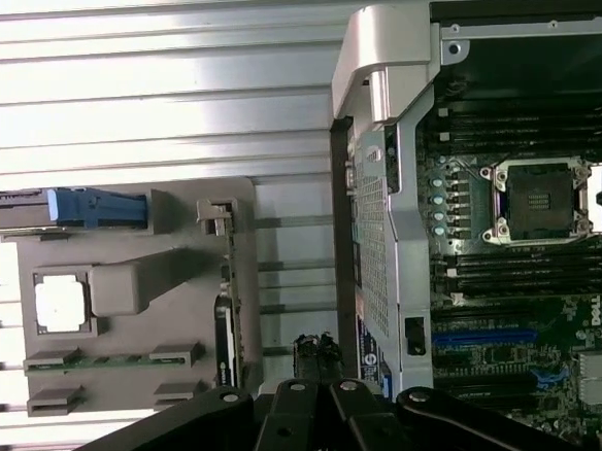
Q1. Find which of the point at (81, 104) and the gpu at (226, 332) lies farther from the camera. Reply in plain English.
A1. Seen from the camera, of the point at (81, 104) and the gpu at (226, 332) the further one is the point at (81, 104).

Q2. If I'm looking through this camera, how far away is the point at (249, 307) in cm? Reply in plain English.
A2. The z-distance from the camera to the point at (249, 307) is 36.9 cm.

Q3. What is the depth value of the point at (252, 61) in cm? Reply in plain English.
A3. The point at (252, 61) lies at roughly 36.7 cm from the camera.

